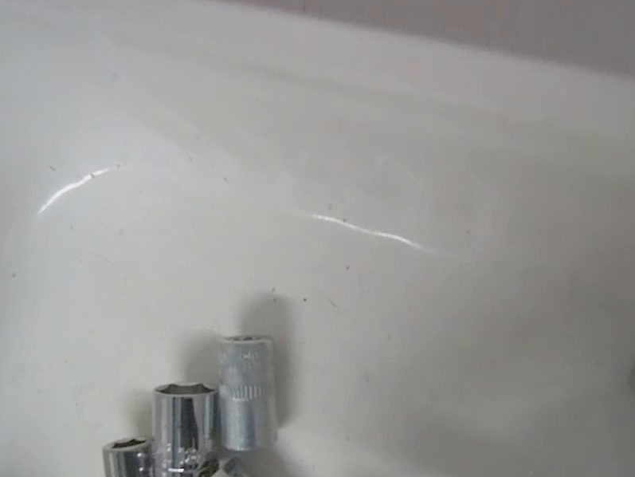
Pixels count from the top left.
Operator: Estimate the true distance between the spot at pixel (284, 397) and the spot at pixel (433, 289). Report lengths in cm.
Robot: It's about 4.3 centimetres.
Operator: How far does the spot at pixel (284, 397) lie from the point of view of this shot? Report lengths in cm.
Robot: About 12.9 centimetres from the camera.
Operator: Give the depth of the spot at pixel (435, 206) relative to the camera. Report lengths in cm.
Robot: Looks like 12.3 centimetres.
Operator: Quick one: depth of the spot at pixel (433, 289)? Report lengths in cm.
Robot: Estimated at 12.2 centimetres.
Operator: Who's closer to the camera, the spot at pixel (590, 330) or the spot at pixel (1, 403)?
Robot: The closer one is the spot at pixel (590, 330).
